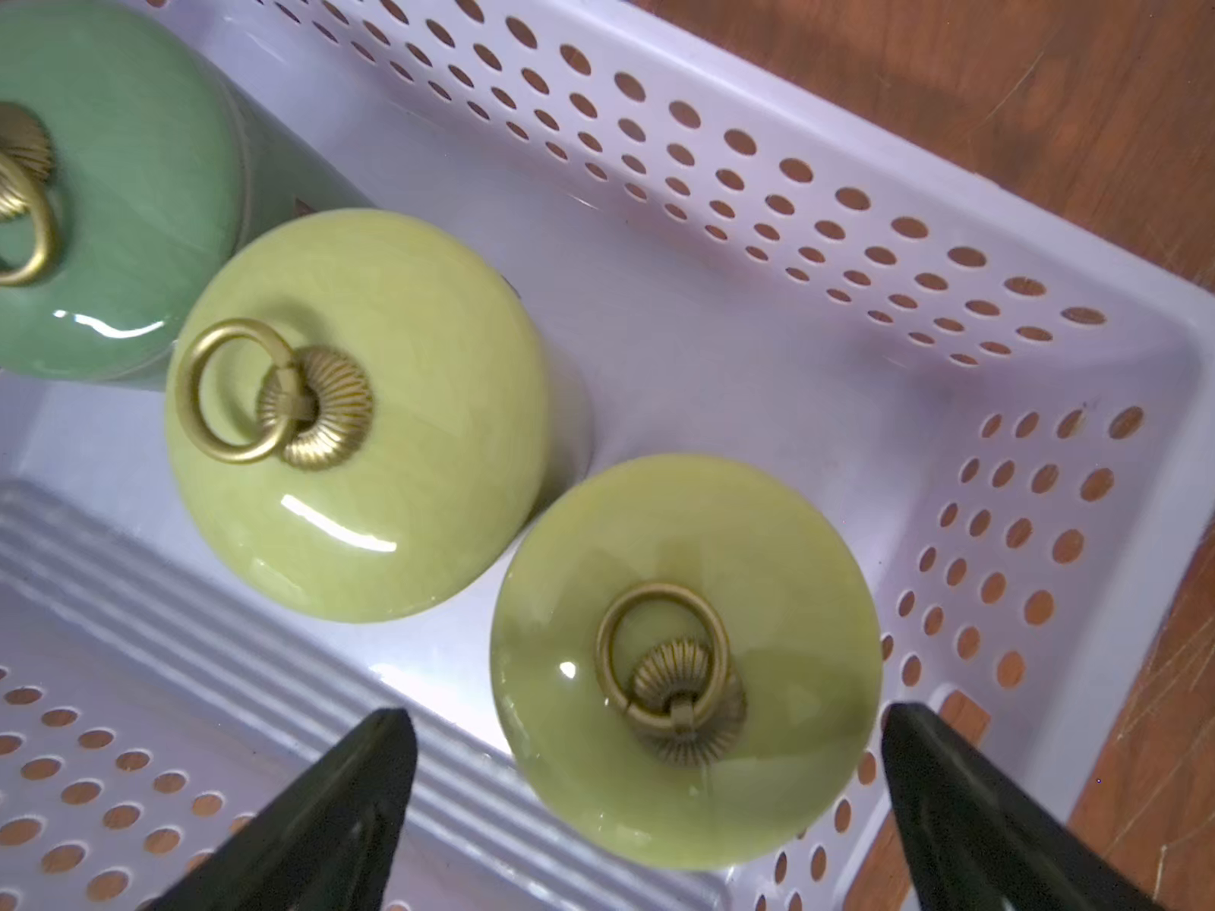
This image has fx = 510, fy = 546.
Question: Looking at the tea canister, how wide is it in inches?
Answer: 3.1 inches.

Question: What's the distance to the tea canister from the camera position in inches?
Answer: 3.9 inches.

